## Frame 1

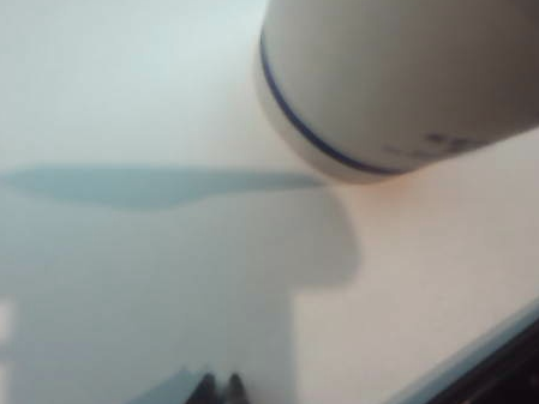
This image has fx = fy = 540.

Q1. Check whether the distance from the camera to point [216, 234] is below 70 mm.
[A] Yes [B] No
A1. B

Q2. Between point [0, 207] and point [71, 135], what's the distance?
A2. 18 mm

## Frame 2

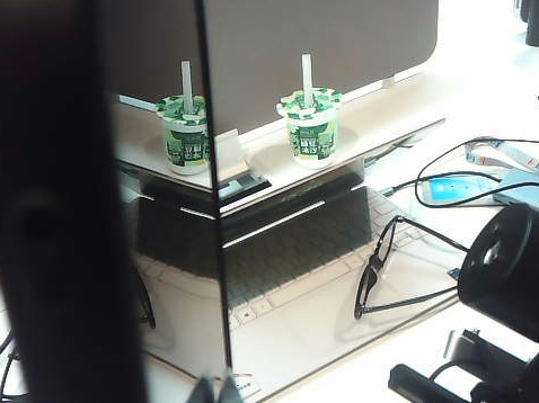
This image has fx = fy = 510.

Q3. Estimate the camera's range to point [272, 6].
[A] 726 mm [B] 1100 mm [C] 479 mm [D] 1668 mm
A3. A

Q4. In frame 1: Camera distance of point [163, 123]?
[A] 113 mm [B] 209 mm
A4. A

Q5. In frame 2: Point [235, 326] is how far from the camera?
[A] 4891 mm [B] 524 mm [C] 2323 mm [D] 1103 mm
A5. B

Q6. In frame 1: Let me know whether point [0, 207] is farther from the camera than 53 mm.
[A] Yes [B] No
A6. A

